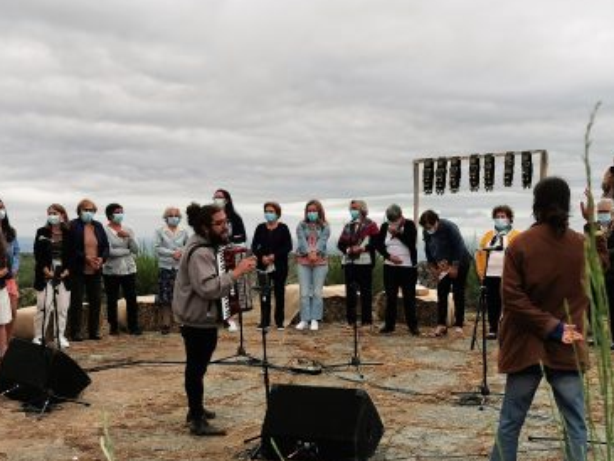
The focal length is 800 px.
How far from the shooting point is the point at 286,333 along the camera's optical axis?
1186cm

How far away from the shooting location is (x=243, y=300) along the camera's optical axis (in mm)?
6978

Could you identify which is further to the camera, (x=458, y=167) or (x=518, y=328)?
(x=458, y=167)

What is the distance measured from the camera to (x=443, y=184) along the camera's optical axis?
14.7 m

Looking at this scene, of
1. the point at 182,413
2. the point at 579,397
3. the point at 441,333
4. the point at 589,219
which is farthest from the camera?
the point at 441,333

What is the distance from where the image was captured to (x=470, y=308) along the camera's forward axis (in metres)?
15.1

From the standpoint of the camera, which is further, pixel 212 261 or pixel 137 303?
pixel 137 303

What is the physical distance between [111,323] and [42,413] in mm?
4769

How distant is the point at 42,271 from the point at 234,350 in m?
2.60

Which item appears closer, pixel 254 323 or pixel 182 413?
pixel 182 413

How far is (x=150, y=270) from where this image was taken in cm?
1522

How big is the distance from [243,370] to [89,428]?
258 cm

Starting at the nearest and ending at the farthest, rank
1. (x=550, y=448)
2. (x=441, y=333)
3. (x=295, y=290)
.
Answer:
(x=550, y=448) → (x=441, y=333) → (x=295, y=290)

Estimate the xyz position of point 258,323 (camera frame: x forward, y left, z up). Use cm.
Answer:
(1324, 80, -154)

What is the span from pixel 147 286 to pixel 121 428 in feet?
27.7

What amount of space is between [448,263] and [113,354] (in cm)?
472

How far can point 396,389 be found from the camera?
26.1 ft

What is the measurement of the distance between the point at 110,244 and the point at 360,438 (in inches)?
279

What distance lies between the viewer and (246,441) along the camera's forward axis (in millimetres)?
5929

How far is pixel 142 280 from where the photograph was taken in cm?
1514

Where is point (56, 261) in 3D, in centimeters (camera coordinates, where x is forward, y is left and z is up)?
(962, 294, -36)

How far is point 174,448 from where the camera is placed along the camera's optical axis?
6141 mm

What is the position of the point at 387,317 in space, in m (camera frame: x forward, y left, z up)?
(11.85, -1.21, -1.29)
